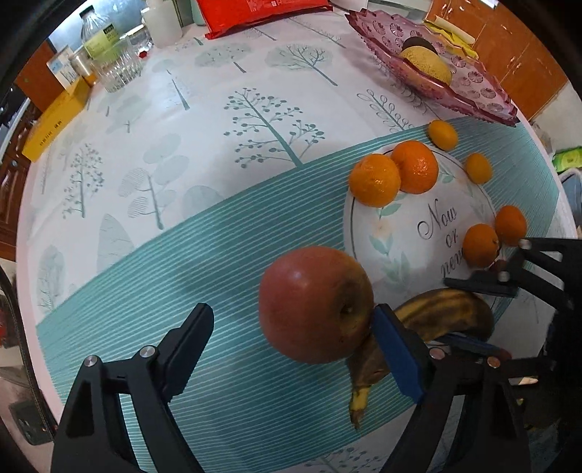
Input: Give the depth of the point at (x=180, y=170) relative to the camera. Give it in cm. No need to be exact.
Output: about 18cm
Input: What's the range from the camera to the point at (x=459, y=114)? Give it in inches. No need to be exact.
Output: about 8in
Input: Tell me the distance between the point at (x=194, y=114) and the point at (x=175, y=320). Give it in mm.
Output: about 205mm
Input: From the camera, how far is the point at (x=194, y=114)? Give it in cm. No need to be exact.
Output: about 19cm
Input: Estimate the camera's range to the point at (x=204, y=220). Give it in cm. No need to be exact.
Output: about 17cm
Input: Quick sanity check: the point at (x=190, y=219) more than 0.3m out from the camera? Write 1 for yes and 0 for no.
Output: 0
